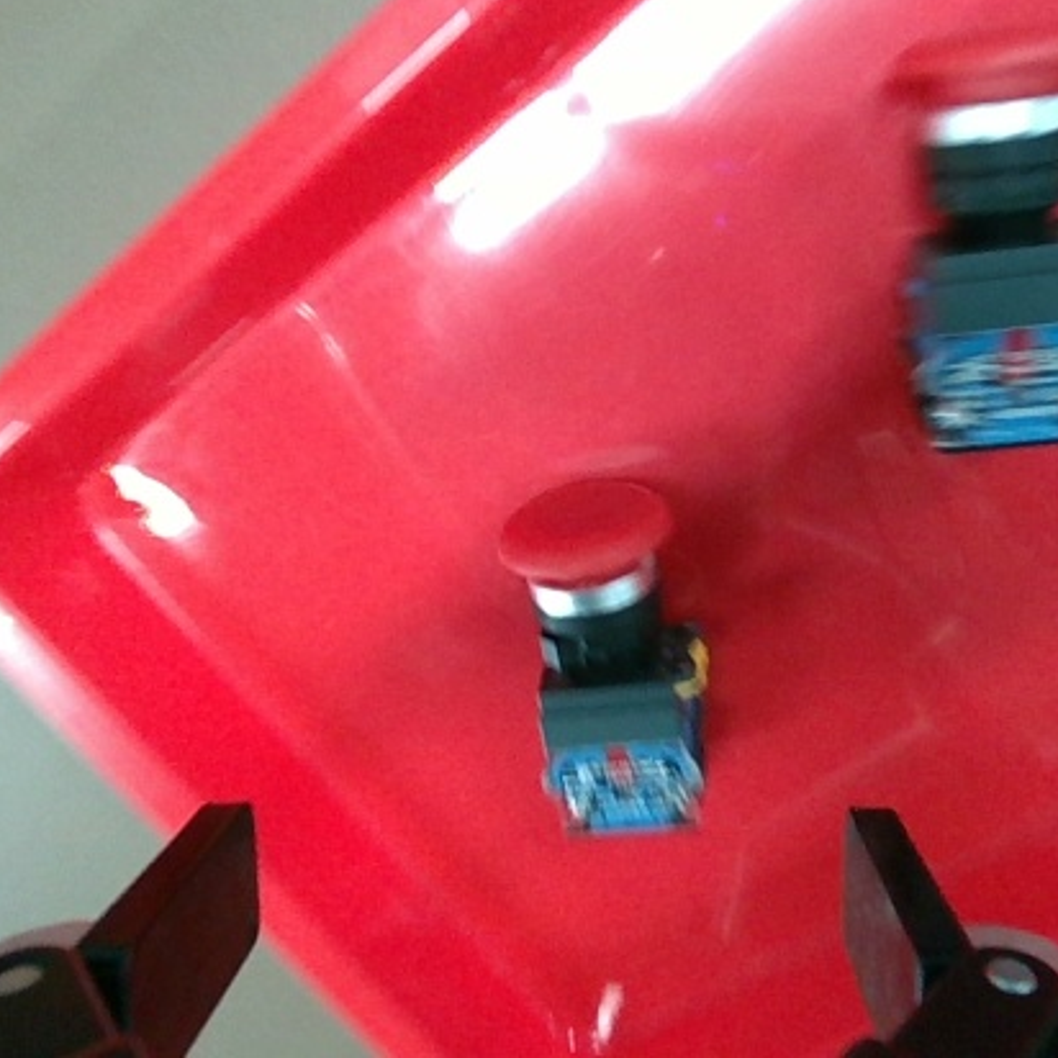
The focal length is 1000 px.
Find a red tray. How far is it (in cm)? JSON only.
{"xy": [584, 222], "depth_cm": 22.0}
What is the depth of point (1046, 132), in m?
0.179
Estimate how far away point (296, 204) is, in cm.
20.8
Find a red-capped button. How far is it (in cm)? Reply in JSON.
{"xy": [584, 532], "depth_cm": 21.3}
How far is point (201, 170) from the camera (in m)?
0.229
